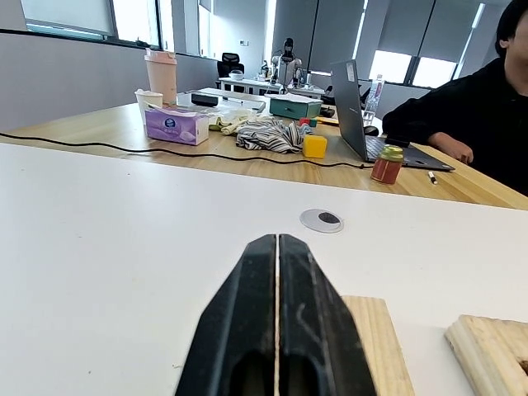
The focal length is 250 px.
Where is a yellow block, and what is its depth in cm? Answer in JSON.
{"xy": [314, 146], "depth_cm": 62.2}
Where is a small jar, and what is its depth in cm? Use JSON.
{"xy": [389, 161], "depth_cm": 50.0}
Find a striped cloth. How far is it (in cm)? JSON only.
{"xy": [257, 135], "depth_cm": 62.9}
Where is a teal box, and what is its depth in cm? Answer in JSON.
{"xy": [289, 109], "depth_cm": 109.4}
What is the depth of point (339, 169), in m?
0.567
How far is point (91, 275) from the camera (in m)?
0.210
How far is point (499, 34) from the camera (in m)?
0.791
